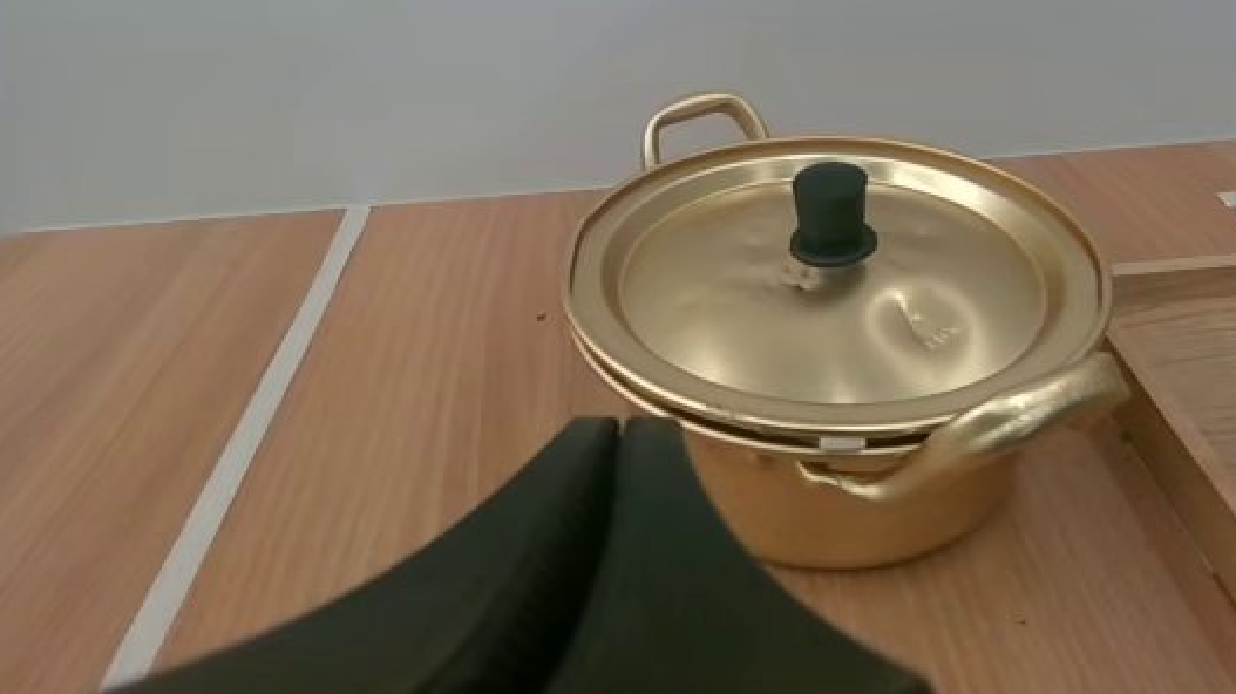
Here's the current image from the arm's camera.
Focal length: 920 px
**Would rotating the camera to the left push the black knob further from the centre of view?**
yes

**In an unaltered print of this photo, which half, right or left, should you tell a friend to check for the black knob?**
right

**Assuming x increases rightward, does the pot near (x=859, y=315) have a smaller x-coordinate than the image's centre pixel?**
no

